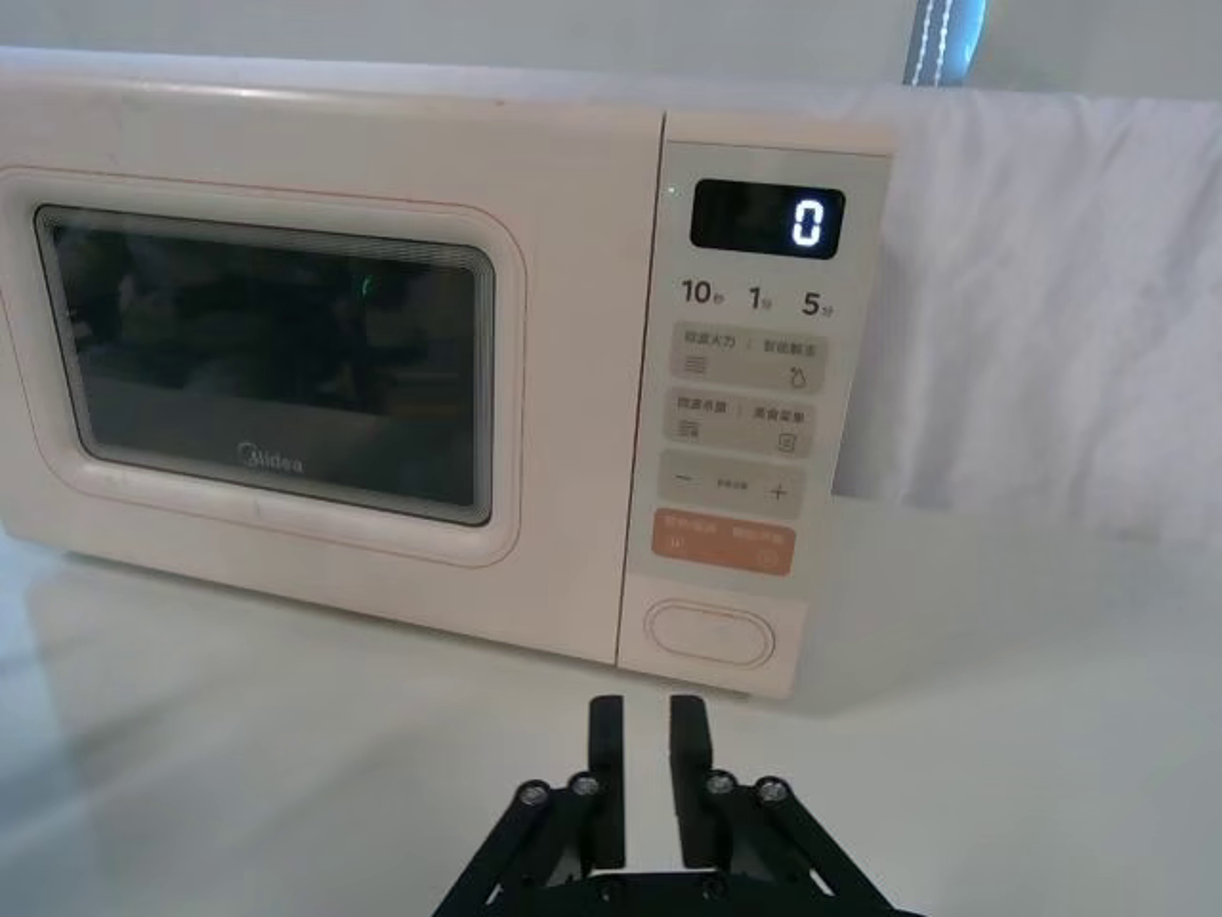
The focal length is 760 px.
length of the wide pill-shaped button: 5.8 centimetres.
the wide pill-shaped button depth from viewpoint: 33.3 centimetres.
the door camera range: 34.3 centimetres.
